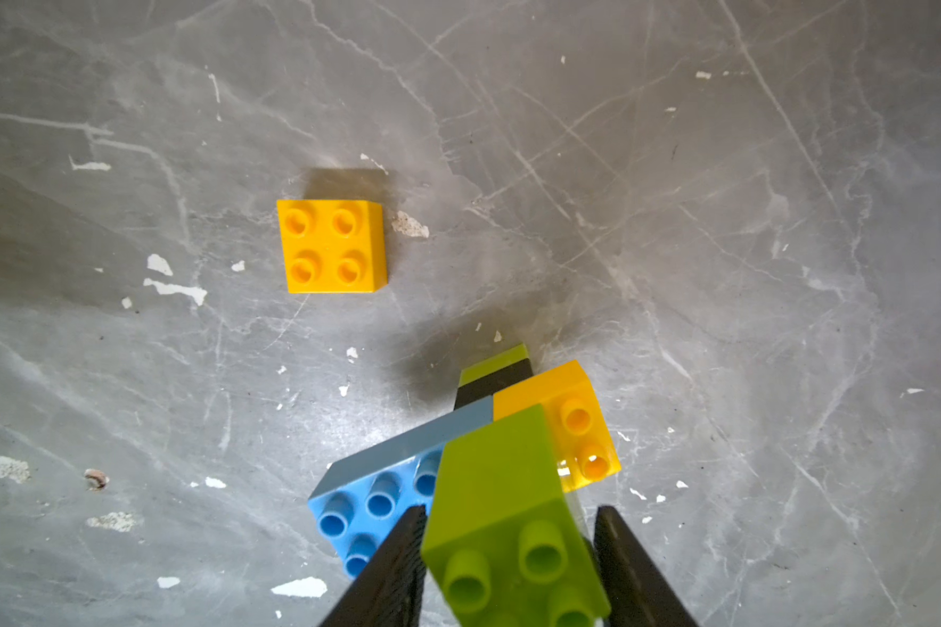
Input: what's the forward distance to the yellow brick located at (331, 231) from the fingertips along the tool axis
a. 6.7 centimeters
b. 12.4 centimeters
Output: a
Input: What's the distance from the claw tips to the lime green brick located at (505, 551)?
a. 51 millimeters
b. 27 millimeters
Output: b
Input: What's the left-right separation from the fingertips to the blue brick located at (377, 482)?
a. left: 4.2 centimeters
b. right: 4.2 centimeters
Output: a
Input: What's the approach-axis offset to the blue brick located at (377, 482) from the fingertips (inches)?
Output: 0.7 inches
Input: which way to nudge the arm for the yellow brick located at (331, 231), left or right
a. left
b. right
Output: a
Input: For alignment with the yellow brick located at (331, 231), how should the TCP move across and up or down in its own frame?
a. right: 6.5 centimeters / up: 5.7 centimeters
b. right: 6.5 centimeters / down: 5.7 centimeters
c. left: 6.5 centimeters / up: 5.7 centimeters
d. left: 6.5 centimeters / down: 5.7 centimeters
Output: c
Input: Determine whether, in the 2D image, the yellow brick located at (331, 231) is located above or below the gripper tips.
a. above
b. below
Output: a
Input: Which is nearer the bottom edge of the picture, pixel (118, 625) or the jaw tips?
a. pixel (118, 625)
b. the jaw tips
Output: a
